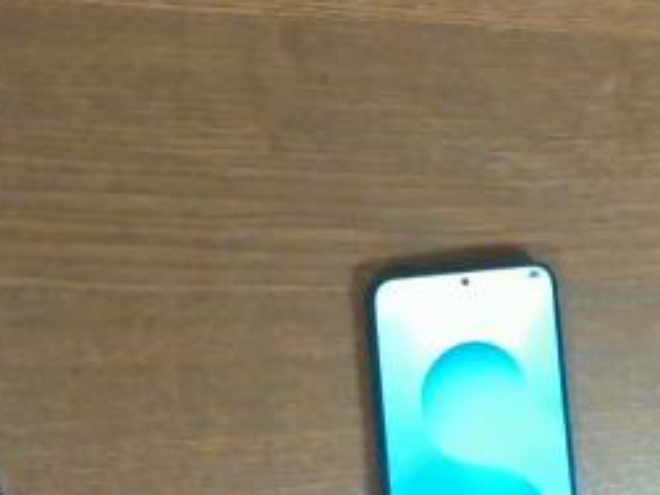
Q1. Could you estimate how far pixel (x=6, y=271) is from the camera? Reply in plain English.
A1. From the lens, pixel (x=6, y=271) is about 0.305 m away.

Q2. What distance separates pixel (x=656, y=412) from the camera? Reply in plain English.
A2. Pixel (x=656, y=412) appears at a camera distance of 0.349 m.

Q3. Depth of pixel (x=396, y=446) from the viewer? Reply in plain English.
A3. Looking through the camera, pixel (x=396, y=446) is about 0.323 m away.

